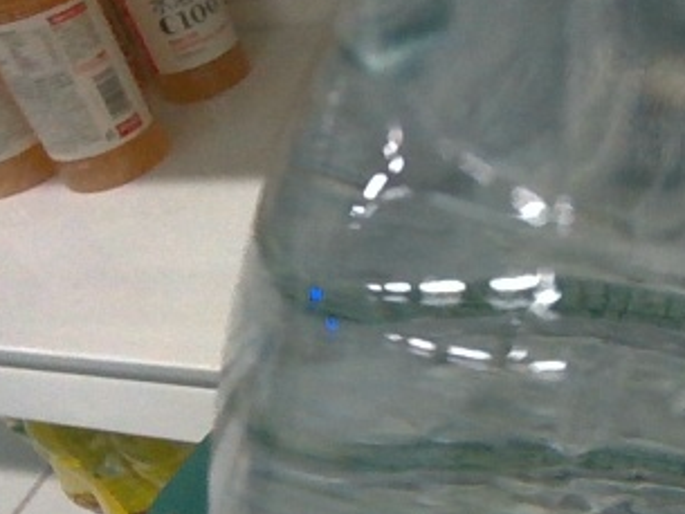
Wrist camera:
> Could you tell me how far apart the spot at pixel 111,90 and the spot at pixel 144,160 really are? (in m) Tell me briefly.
Roughly 0.046m.
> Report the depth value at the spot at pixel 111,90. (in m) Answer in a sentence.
Its depth is about 0.530m.
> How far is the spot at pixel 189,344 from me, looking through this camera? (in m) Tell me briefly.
Roughly 0.408m.
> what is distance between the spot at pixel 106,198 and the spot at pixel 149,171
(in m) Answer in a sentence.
My estimate is 0.029m.
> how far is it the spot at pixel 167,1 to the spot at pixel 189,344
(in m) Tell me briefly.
Around 0.263m, point to point.
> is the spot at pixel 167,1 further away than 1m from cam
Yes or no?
no
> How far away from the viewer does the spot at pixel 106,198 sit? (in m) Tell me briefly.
Depth: 0.548m.
